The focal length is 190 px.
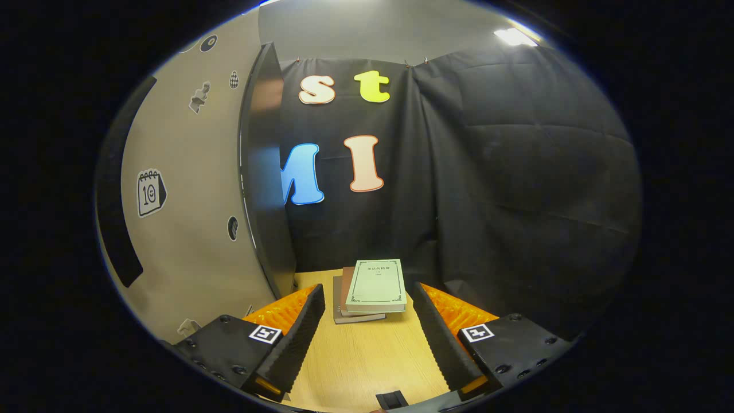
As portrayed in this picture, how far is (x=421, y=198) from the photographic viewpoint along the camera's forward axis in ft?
2.472

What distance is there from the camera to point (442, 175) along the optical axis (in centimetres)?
68.4

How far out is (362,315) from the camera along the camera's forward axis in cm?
42.3

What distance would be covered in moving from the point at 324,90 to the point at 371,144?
396 mm

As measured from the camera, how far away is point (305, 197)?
0.699 metres

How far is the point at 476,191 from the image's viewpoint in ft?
1.998

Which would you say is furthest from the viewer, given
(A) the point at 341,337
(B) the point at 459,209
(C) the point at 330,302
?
(B) the point at 459,209

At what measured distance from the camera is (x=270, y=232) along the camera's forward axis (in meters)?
0.389

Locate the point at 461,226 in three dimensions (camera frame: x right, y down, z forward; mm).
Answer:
(374, 71, 665)

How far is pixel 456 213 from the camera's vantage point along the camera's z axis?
0.674 meters

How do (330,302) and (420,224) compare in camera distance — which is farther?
(420,224)

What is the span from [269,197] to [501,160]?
2.453 feet

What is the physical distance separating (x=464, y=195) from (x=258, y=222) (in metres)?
0.688

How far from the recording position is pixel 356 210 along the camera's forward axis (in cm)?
75.5

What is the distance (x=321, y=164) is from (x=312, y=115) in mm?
271

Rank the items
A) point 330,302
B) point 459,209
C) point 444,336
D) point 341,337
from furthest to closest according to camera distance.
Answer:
point 459,209, point 330,302, point 341,337, point 444,336

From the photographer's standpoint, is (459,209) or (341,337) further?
(459,209)

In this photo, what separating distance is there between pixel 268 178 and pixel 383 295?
17.69 inches

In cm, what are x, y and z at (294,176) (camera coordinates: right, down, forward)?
(-29.4, -15.6, 68.1)

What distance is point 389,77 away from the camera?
0.731 meters

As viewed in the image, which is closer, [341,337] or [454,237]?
[341,337]

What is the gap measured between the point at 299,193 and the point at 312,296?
63.8cm

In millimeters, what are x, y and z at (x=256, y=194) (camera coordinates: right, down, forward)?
(-218, -35, 309)
